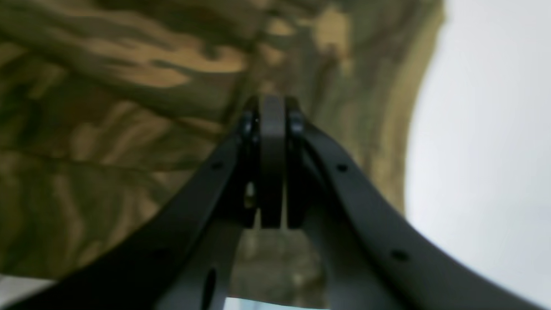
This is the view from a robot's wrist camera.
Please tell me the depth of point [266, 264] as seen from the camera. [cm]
19.0 centimeters

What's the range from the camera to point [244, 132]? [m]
0.097 meters

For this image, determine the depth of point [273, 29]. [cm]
16.9 centimeters

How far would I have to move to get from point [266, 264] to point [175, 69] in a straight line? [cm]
12.9 centimeters

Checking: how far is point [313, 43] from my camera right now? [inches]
6.8 inches

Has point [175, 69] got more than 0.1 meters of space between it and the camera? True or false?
true

